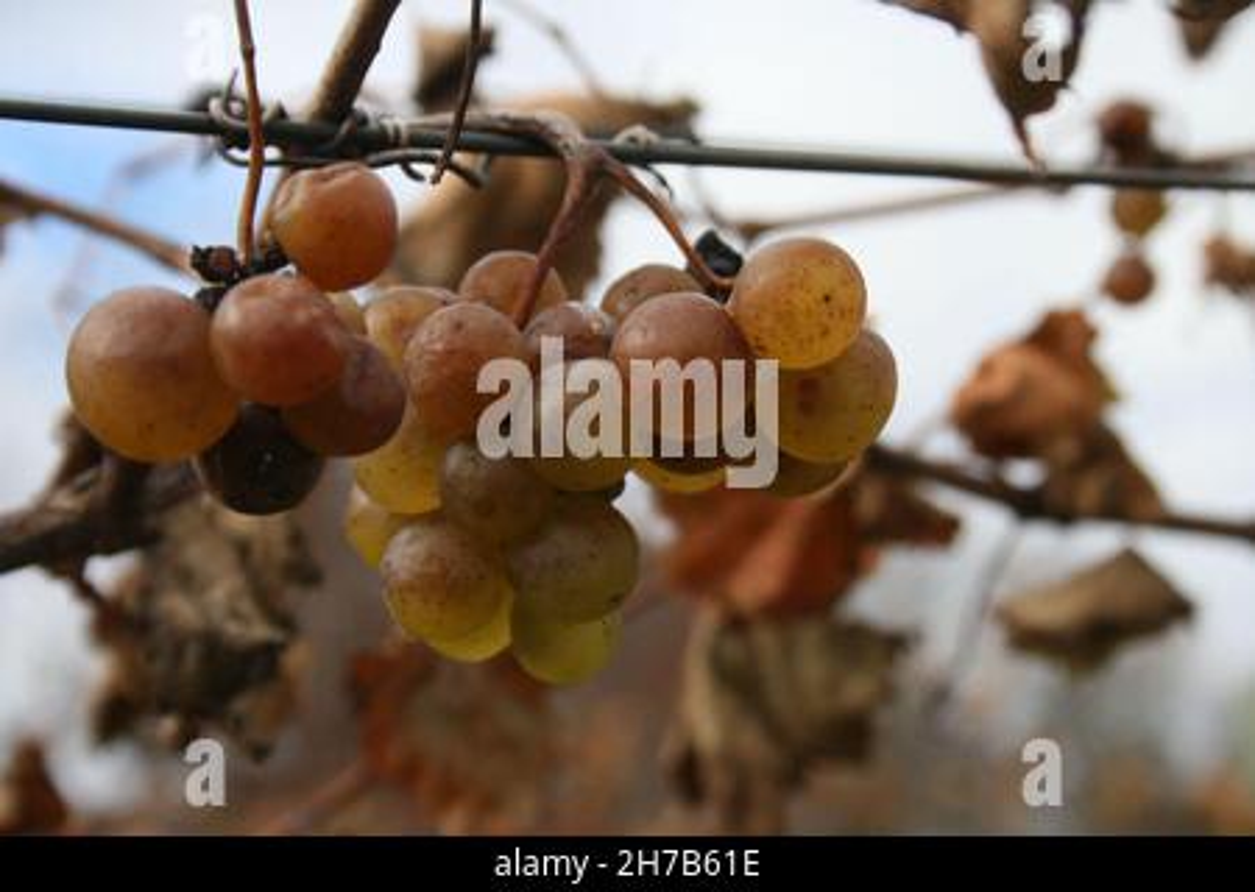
**Camera-to-grape stem @ (578, 190) range?
1. 24.5 cm 2. 34.6 cm**
1

**What's the camera-distance offset of the brown leaf @ (773, 709) beyond the yellow grape @ (799, 302)?
1. 15.8 cm 2. 24.6 cm**
2

**Find the distance between the grape bunch and the camera.
1. 23.8 cm 2. 50.3 cm**
1

**Taking 9.6 cm as the threshold, is the spot at pixel (168, 416) beyond it from the camera?
1. No 2. Yes**
2

**Is the spot at pixel (863, 405) out past 40 cm from the camera?
1. Yes 2. No**
2

**Tell which is farther away: the shriveled grape @ (149, 377) or the spot at pixel (812, 734).
1. the spot at pixel (812, 734) 2. the shriveled grape @ (149, 377)**
1

**is the camera less than 100 cm away from the spot at pixel (799, 740)
1. No 2. Yes**
2

